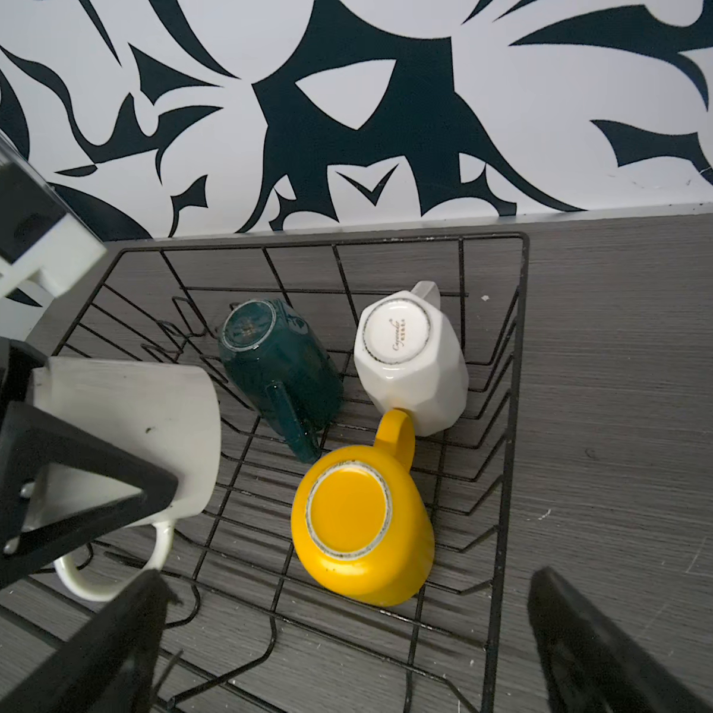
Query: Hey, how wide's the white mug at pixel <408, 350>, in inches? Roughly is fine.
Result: Side to side, the width of the white mug at pixel <408, 350> is about 3in.
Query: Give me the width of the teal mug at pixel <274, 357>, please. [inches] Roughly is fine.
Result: The estimated width of the teal mug at pixel <274, 357> is 3in.
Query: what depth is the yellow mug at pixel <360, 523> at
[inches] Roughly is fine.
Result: Seen from the camera, the yellow mug at pixel <360, 523> lies at a depth of 9in.
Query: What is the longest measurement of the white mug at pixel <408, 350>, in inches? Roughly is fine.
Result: The longest visible dimension of the white mug at pixel <408, 350> is 4in.
